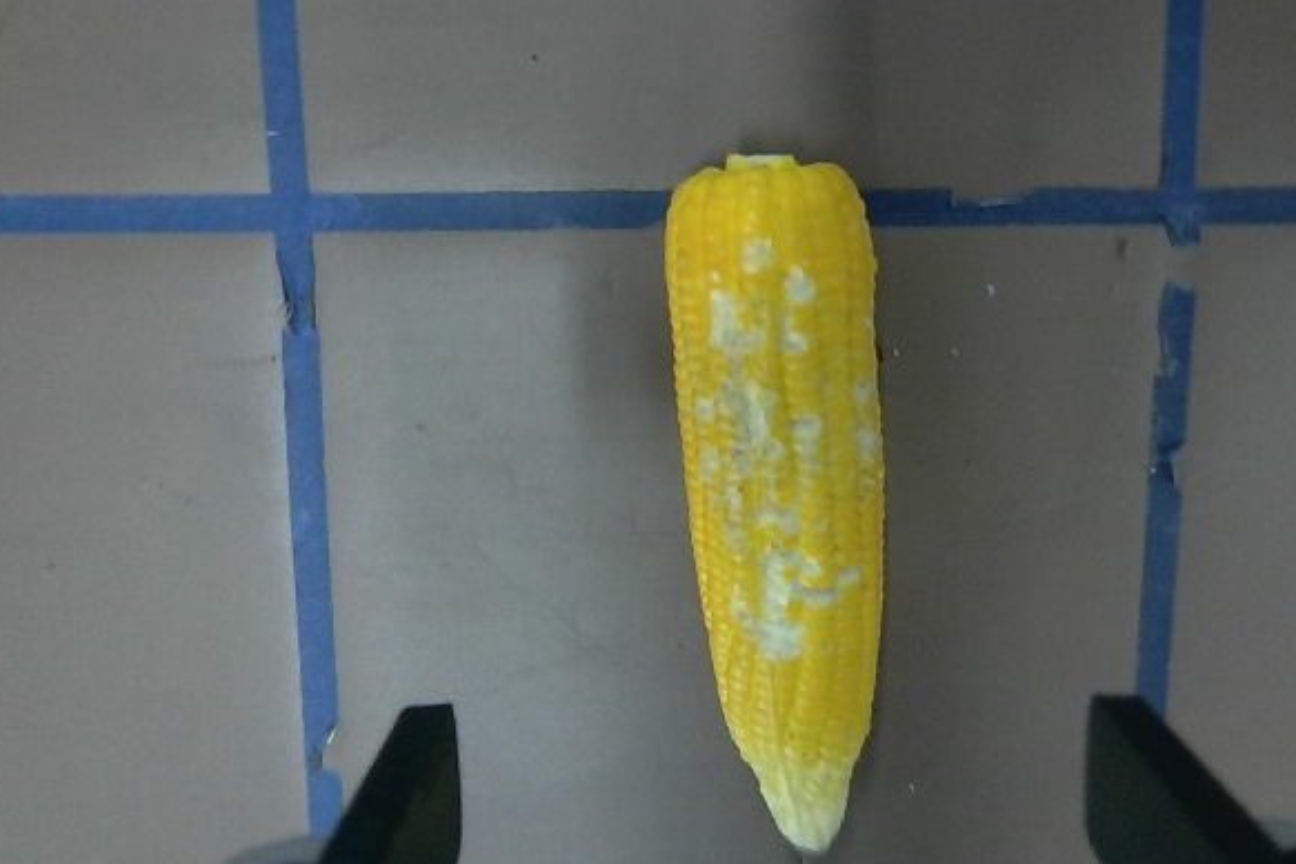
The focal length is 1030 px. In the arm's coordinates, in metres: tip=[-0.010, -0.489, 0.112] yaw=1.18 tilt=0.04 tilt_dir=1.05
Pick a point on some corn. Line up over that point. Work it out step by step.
Corn: at (770, 263)
Going straight down, the gripper lands at: (723, 550)
Gap right in the image ≈ 0.010 m
Gap up in the image ≈ 0.069 m
Image right, in the arm's axes = (cos(yaw), sin(yaw)) = (cos(1.18), sin(1.18)) = (0.381, 0.925)
Image up, in the arm's axes = (-sin(yaw), cos(yaw)) = (-0.925, 0.381)
Move = gap right × image right + gap up × image up = 0.010 × (0.381, 0.925) + 0.069 × (-0.925, 0.381) = (-0.060, 0.036) m
Target = tip + move = (-0.010, -0.489) + (-0.060, 0.036) = (-0.070, -0.453) m
Length of the move = √((-0.060)² + 0.036²) = 0.070 m
Lined up before moving (within 0.02 m)? 0.070 ≥ 0.02, so no
